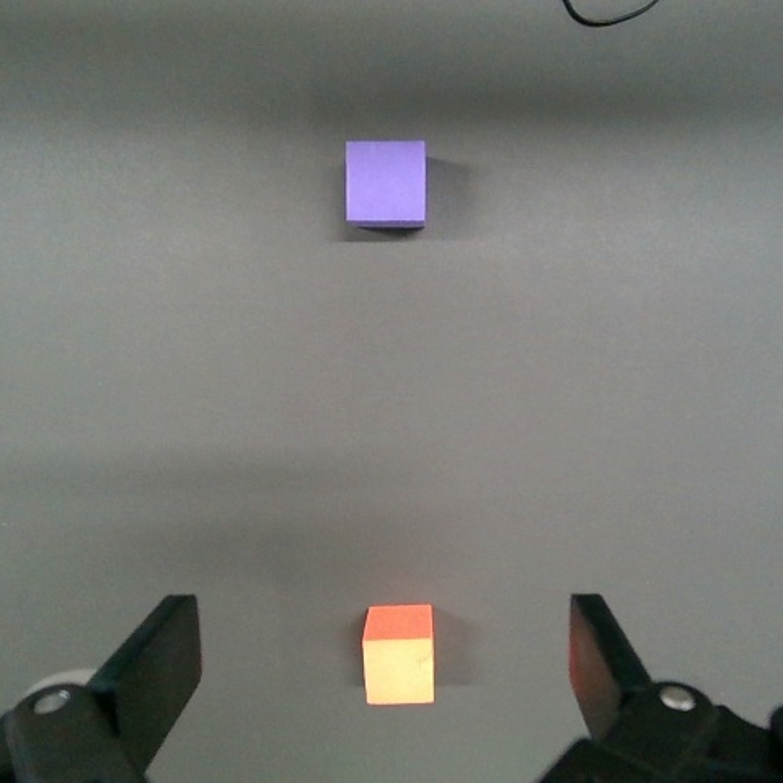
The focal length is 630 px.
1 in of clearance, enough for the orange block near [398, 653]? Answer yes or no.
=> no
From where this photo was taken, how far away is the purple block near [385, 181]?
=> It's 19.2 in away.
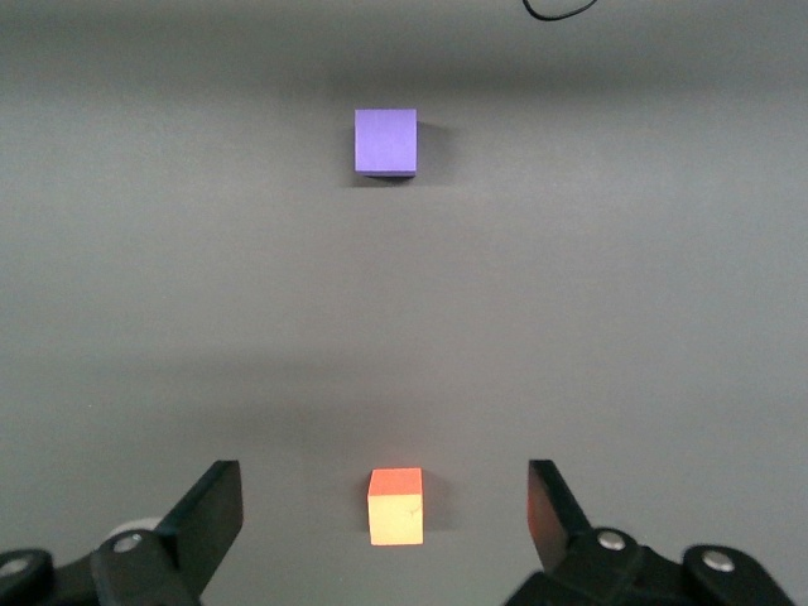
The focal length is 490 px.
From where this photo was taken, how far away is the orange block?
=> It's 21.5 in away.
